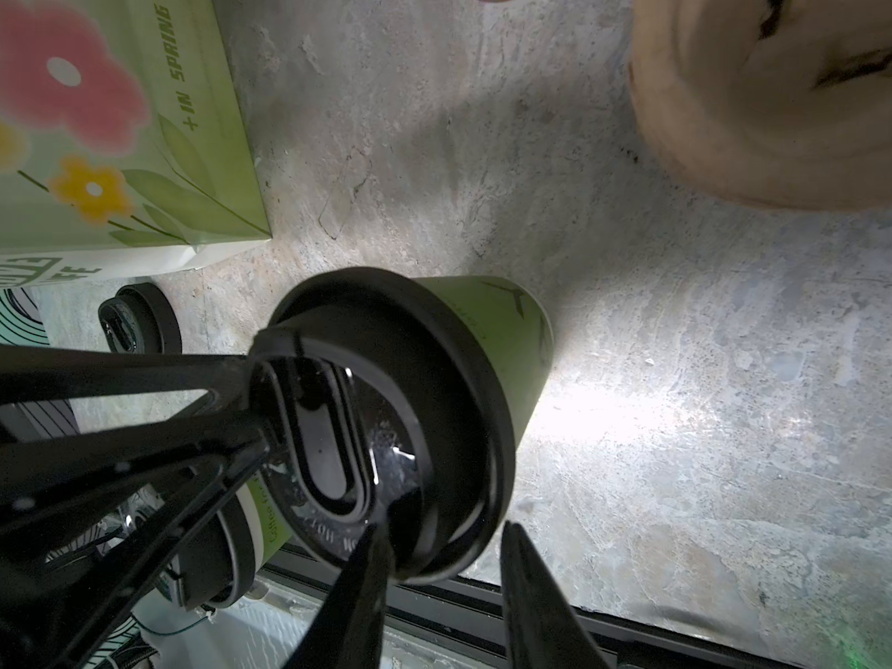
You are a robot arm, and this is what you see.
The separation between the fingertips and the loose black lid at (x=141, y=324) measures 0.383 meters.
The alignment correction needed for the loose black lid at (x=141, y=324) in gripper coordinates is 0.278 meters to the left and 0.066 meters down.
